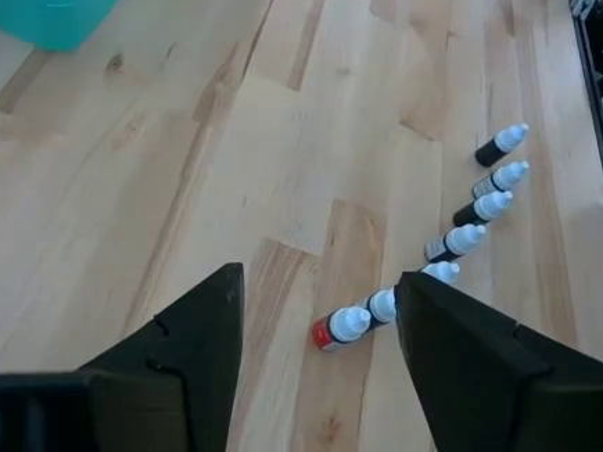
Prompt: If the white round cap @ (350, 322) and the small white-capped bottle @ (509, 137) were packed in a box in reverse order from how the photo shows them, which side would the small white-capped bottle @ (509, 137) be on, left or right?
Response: left

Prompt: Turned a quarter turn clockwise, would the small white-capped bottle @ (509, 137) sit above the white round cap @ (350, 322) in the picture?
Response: no

